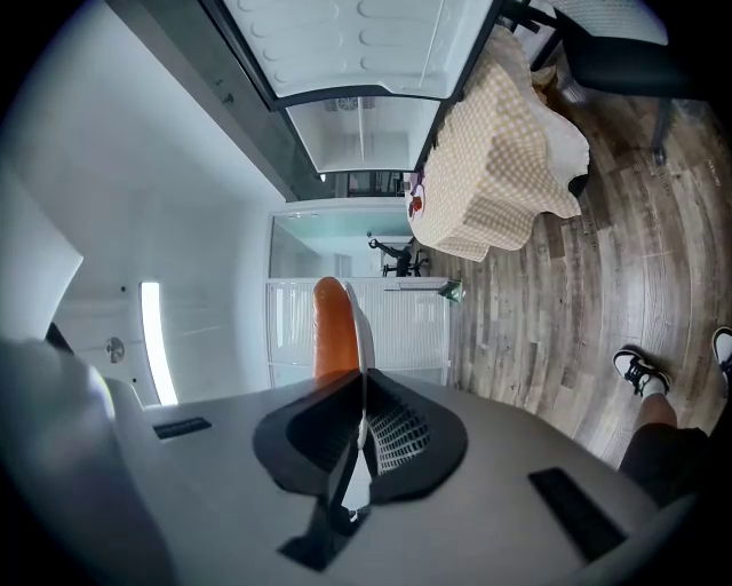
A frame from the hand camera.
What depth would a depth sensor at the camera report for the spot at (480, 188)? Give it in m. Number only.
0.28

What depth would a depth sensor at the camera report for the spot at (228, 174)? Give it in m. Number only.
1.25

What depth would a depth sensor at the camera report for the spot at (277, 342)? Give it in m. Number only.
1.89

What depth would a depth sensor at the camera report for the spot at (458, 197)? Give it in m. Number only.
0.36

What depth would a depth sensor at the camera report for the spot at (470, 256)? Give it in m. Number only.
0.58

